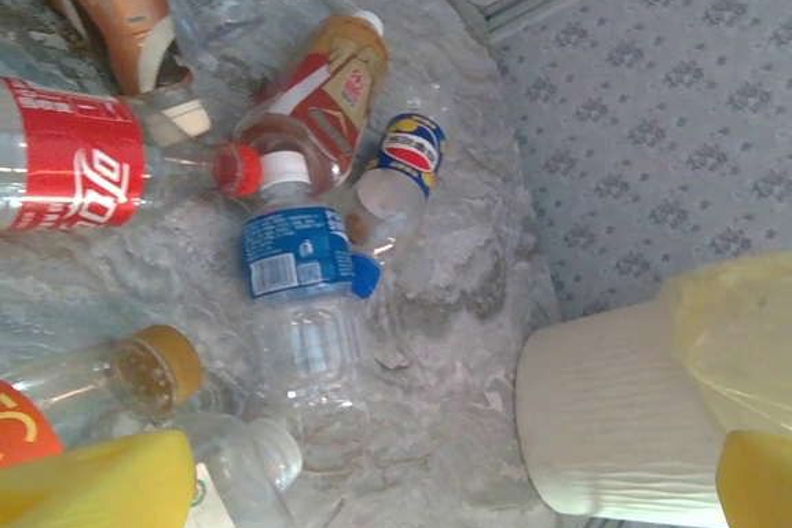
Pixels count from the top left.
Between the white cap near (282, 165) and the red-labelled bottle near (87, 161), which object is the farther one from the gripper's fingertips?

the white cap

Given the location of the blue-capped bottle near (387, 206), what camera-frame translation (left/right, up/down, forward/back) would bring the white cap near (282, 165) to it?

5.6 centimetres right, then 1.8 centimetres down, then 7.9 centimetres forward

